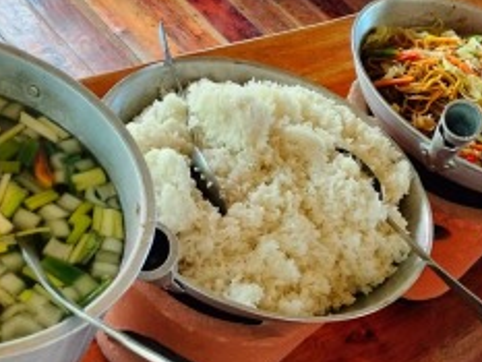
The estimated width of the white rice seen at column 276, row 195 is 267mm.
Comparing the serving spoon seen at column 127, row 338 with the white rice seen at column 276, row 195, the nearer to the camera is the serving spoon.
